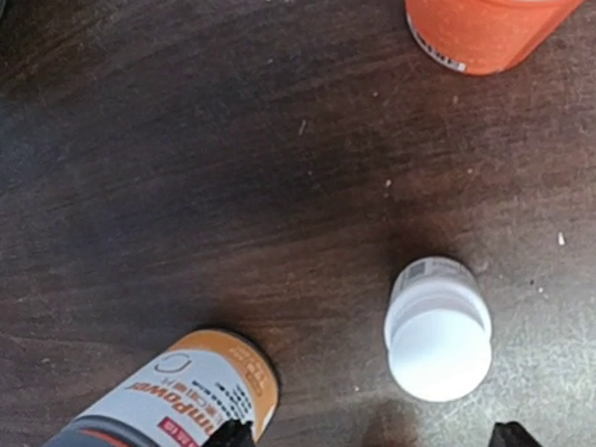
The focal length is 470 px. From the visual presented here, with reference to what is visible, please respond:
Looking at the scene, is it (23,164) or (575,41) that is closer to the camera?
(575,41)

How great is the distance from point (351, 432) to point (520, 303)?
93 millimetres

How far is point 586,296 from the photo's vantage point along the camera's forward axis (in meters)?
0.162

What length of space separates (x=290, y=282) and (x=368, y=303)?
3.2cm

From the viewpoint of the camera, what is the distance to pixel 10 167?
0.745 feet

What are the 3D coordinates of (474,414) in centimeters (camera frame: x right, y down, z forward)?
(7.3, 8.2, 18.0)

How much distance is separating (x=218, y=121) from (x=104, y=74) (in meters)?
0.066

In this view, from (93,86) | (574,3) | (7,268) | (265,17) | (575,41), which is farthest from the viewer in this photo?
(7,268)

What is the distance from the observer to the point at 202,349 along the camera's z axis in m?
0.177

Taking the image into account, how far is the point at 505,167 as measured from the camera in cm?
16.4

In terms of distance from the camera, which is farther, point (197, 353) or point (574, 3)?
point (197, 353)

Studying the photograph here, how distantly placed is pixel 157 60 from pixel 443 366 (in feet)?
0.552

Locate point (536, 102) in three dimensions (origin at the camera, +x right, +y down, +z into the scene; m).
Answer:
(0.089, -0.046, 0.158)

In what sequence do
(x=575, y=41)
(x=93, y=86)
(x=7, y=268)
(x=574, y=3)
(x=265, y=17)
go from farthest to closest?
(x=7, y=268)
(x=93, y=86)
(x=265, y=17)
(x=575, y=41)
(x=574, y=3)

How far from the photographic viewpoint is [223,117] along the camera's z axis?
19.1 cm

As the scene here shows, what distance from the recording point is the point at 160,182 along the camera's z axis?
0.663 feet

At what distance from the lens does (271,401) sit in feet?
0.613

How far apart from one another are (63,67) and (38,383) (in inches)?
6.91

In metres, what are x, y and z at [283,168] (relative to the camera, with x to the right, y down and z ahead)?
(-0.006, -0.022, 0.187)

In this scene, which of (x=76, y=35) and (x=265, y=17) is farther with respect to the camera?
(x=76, y=35)

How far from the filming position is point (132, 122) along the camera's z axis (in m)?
0.202

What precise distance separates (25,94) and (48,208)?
62mm

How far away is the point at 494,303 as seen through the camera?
17.2 cm
